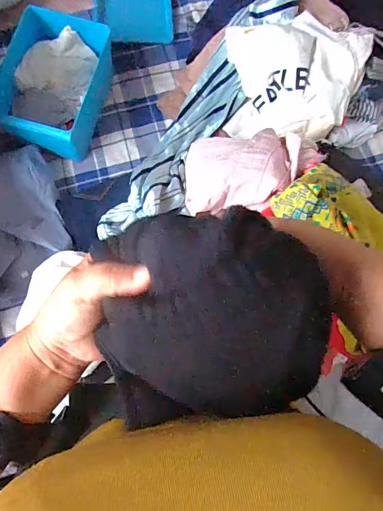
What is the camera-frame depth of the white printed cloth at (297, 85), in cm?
77.7
